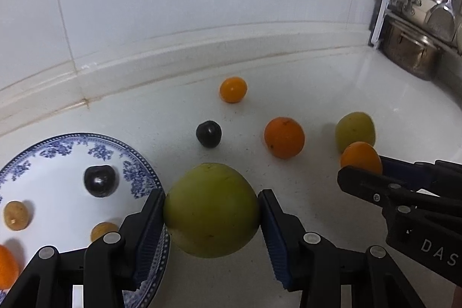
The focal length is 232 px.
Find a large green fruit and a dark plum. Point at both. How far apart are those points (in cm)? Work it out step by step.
Large green fruit: pixel (211, 210), depth ≈ 9.3 cm
Dark plum: pixel (100, 180), depth ≈ 17.6 cm
Difference in the image plane ≈ 9.3 cm
Depth difference = 17.6 − 9.3 = 8.3 cm
Distance = √(difference in the image plane² + depth difference²) = √(9.3² + 8.3²) = 12.5 cm
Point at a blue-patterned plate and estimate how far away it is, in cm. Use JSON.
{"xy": [26, 165], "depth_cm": 19.5}
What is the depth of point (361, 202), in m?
0.185
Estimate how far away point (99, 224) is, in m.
0.148
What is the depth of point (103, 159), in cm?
20.9
